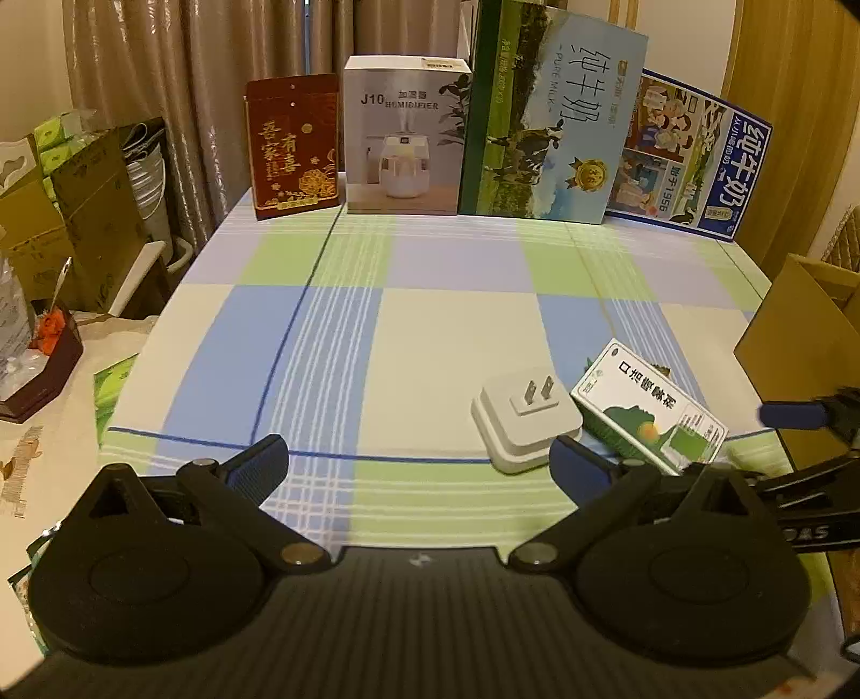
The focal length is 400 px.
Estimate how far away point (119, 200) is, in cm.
82.5
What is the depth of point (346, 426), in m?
0.258
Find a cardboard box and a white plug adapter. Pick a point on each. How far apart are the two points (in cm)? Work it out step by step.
Cardboard box: at (97, 227), depth ≈ 71.8 cm
White plug adapter: at (521, 411), depth ≈ 23.6 cm
Difference in the image plane ≈ 91.2 cm
Depth difference = 71.8 - 23.6 = 48.2 cm
Straight-line distance = √(difference in the image plane² + depth difference²) = √(91.2² + 48.2²) = 103.2 cm
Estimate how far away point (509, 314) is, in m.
0.345
